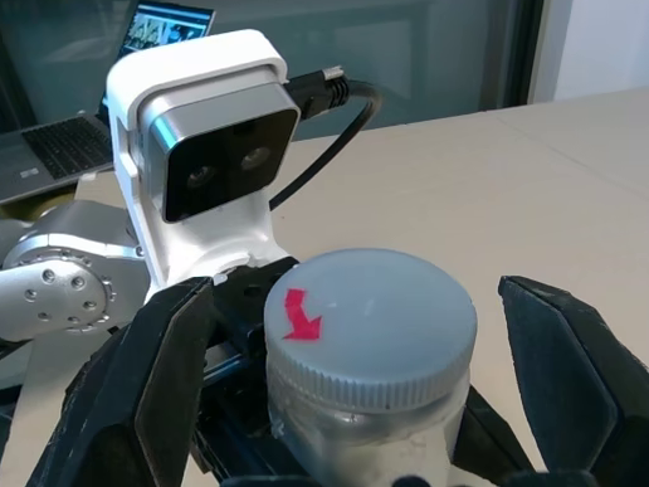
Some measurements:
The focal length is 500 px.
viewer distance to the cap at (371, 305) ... 0.126 meters
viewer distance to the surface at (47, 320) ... 0.250 meters
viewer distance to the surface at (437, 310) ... 0.122 meters
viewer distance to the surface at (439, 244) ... 0.472 meters
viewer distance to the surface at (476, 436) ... 0.149 meters
